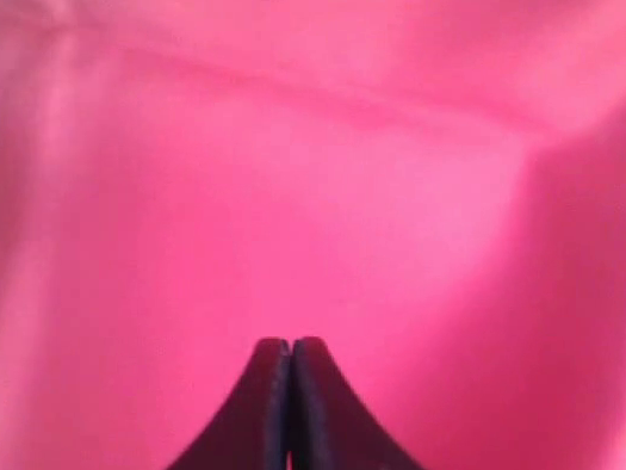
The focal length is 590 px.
### Please tell me the depth of the point at 371,18 as seen from the camera. Answer in cm. Tell me briefly.
Somewhere near 18.1 cm.

### Please tell me the depth of the point at 441,290 as seen from the camera. Answer in cm. Tell me briefly.
Somewhere near 17.8 cm.

### Please tell me the depth of the point at 346,54 as seen from the camera. Answer in cm. Tell me briefly.
Somewhere near 18.3 cm.

